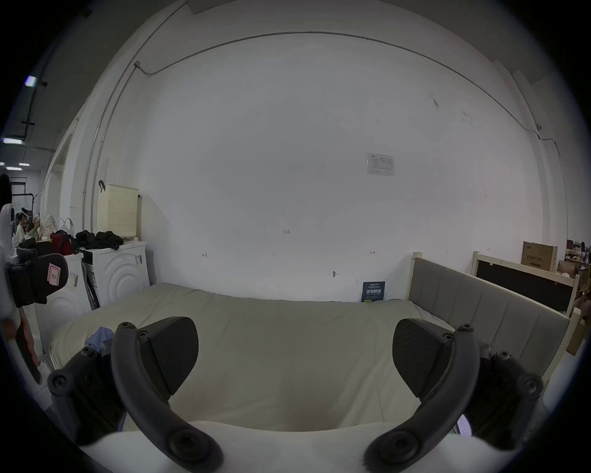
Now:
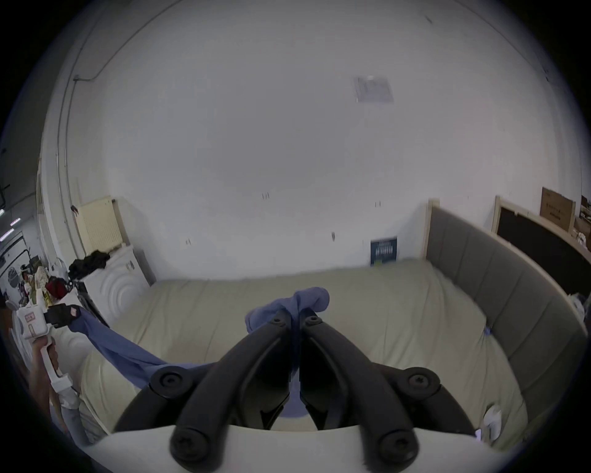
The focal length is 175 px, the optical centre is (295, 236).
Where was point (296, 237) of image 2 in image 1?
[303, 270]
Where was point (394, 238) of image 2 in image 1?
[383, 282]
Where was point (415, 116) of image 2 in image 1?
[410, 187]
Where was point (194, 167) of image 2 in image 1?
[231, 193]
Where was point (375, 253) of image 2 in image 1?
[366, 292]
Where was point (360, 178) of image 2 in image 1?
[361, 230]
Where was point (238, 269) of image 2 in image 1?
[245, 290]
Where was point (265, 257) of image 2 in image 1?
[273, 283]
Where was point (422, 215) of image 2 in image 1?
[407, 265]
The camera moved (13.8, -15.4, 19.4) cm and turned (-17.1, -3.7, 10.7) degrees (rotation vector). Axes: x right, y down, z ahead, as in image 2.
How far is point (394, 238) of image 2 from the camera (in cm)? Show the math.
Same point in image 1: (383, 282)
Lens distortion: too large to triangulate
Depth by eye ≈ 95.7 cm
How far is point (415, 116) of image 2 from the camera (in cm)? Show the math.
Same point in image 1: (410, 187)
Lens distortion: too large to triangulate
Depth by eye ≈ 67.0 cm
